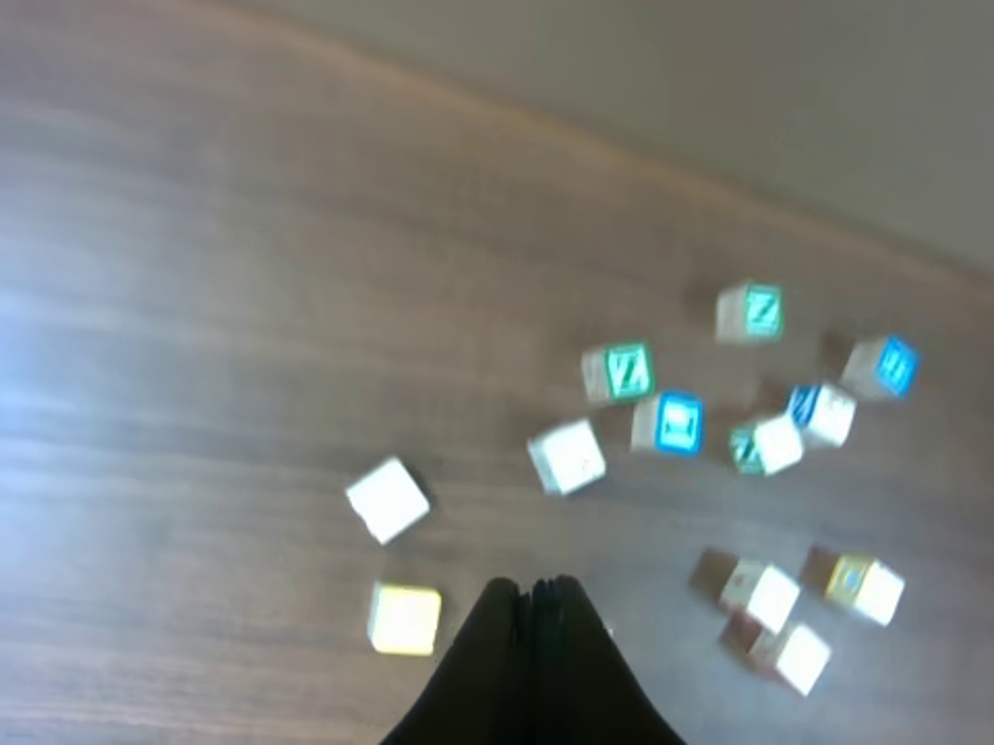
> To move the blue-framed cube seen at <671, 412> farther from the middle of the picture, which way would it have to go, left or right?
Right
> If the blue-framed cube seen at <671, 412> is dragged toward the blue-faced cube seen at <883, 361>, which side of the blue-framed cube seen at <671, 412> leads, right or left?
Right
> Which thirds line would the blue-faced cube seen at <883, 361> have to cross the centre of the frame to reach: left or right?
Left
